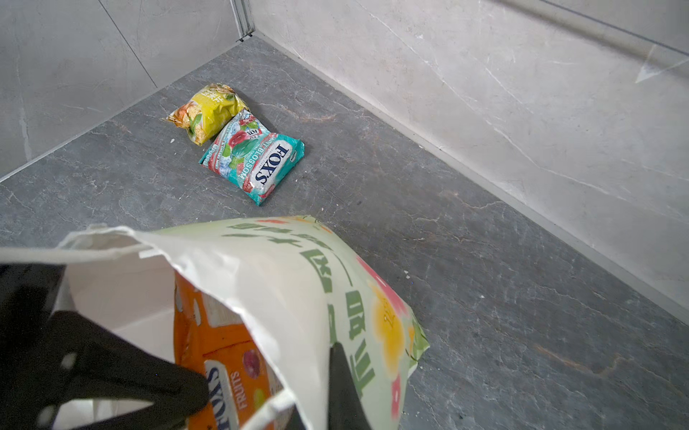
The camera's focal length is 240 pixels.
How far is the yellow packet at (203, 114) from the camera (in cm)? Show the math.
Real size ≈ 10.7 cm
Endpoints: (186, 128), (234, 91)
Apparent size = √((234 - 186)² + (128 - 91)²) = 61 px
Distance from the camera = focal length · real size / apparent size = 240 · 10.7 / 61 = 42.1 cm
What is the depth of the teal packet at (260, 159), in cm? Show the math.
Real size ≈ 13.9 cm
Endpoints: (221, 131), (284, 176)
Apparent size = √((284 - 221)² + (176 - 131)²) = 77 px
Distance from the camera = focal length · real size / apparent size = 240 · 13.9 / 77 = 43.3 cm
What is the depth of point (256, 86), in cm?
53.6
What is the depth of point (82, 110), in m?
0.527
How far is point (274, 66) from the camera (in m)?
0.563
